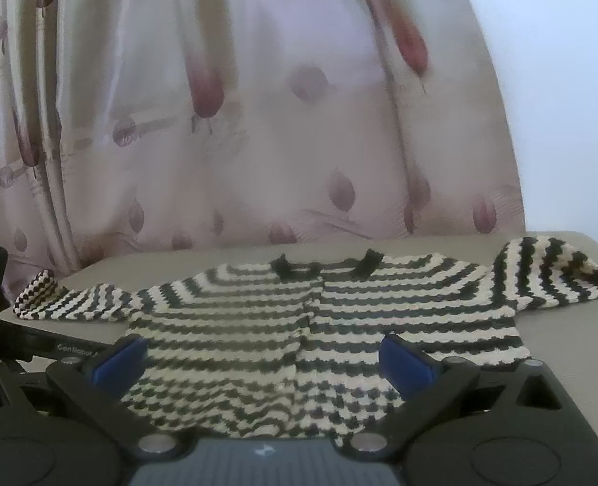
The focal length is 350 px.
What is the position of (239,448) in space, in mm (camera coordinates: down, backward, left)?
(35, -54, 9)

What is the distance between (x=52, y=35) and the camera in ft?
2.227

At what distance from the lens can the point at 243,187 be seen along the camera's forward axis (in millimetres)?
756

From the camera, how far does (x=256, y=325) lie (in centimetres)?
43.6

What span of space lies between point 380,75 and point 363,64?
0.038 meters

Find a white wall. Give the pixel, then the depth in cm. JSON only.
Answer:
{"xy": [556, 99], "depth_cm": 55.9}

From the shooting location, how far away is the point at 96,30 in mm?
682

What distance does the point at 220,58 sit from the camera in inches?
25.35

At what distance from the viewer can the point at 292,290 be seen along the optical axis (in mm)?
533

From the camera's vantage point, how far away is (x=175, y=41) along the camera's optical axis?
0.691 m

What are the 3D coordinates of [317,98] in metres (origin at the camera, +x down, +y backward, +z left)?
(-0.287, -0.680, -0.041)

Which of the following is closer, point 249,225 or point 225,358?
point 225,358

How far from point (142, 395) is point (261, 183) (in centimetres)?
52.6

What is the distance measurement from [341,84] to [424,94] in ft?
0.536

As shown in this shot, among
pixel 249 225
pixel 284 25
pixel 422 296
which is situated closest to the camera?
pixel 422 296

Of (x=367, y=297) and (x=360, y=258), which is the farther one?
(x=360, y=258)

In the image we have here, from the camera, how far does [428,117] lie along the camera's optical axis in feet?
2.022

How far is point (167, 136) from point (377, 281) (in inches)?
23.06
